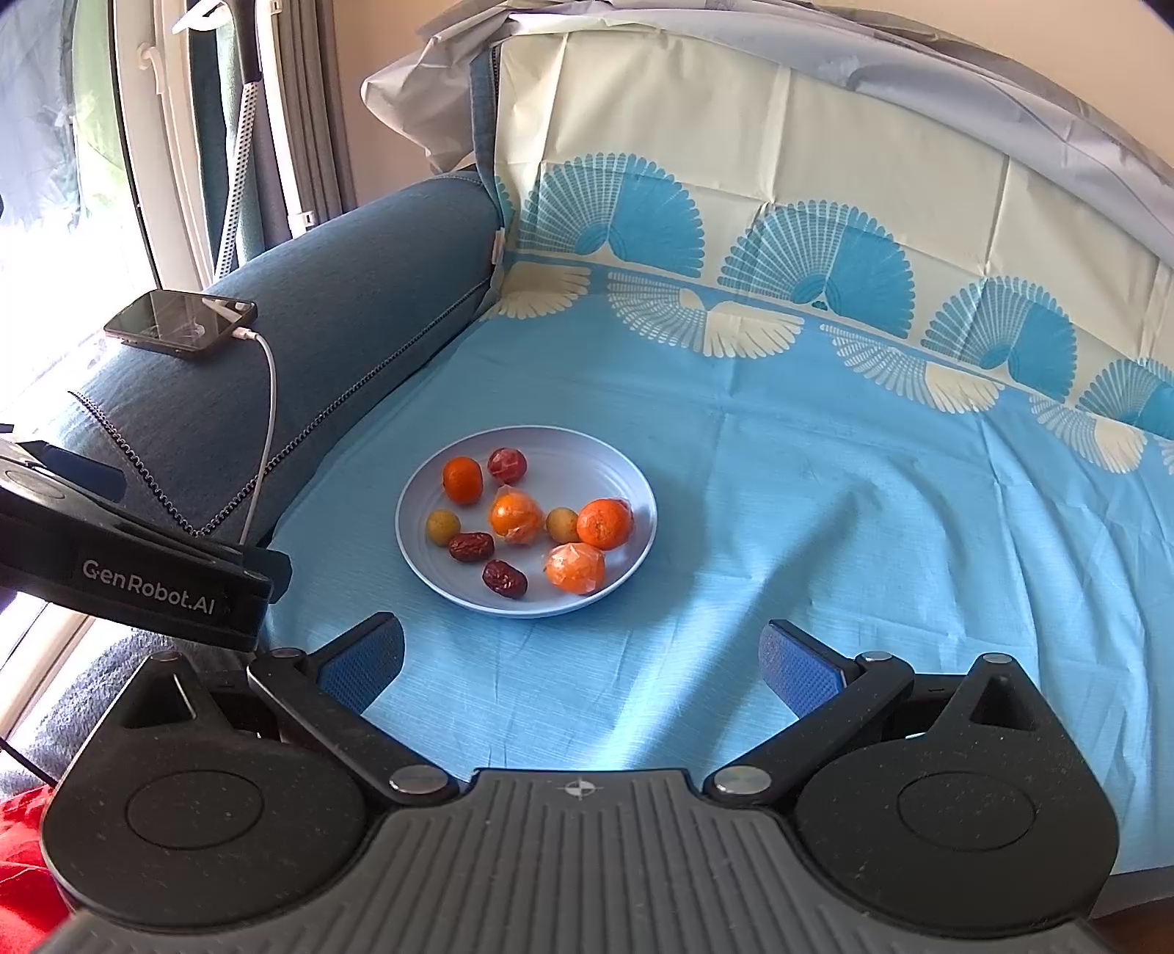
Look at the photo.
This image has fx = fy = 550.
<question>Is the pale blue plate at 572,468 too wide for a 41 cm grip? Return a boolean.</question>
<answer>false</answer>
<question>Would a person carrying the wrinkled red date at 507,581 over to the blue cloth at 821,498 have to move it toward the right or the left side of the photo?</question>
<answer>right</answer>
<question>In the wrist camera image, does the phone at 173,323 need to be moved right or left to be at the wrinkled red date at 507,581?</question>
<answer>right</answer>
